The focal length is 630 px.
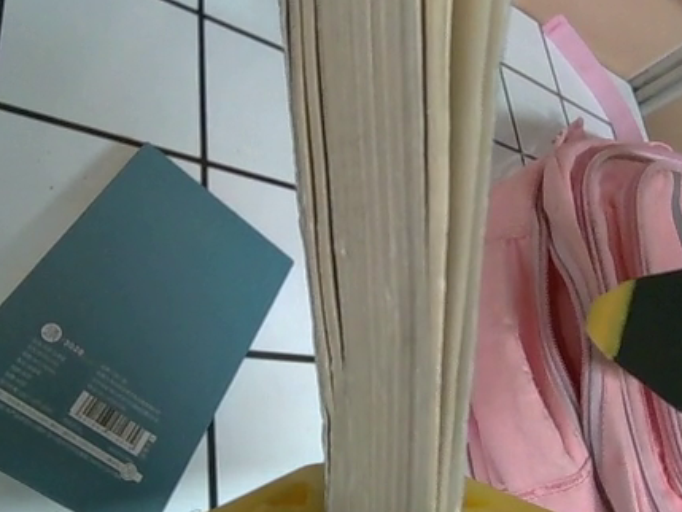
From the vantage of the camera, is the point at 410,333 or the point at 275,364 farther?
the point at 275,364

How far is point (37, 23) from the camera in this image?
29.8 cm

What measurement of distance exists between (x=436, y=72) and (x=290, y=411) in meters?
0.27

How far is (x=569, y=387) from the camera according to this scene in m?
0.32

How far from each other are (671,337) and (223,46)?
0.921 feet

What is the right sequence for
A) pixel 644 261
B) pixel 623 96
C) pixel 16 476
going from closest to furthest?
pixel 16 476, pixel 644 261, pixel 623 96

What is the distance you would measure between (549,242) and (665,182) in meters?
0.11

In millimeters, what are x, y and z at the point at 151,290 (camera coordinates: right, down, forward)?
(-79, 14, 267)

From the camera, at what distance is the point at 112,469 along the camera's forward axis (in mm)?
231

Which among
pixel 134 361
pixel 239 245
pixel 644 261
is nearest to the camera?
pixel 134 361

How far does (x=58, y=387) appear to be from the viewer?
23.0 cm

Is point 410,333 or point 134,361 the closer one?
point 410,333

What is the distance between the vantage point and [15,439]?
0.708 ft

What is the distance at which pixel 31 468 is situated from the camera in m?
0.22

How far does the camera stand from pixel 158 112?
1.055 feet

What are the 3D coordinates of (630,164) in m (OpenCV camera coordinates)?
(0.190, -0.060, 0.405)

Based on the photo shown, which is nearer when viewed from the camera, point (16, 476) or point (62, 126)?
point (16, 476)

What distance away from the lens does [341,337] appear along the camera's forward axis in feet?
0.20

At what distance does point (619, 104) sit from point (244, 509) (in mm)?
765

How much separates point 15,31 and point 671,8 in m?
0.72

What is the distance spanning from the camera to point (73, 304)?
0.802 feet

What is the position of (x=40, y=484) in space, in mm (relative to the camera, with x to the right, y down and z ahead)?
(-103, 78, 216)

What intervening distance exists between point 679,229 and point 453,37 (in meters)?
0.39
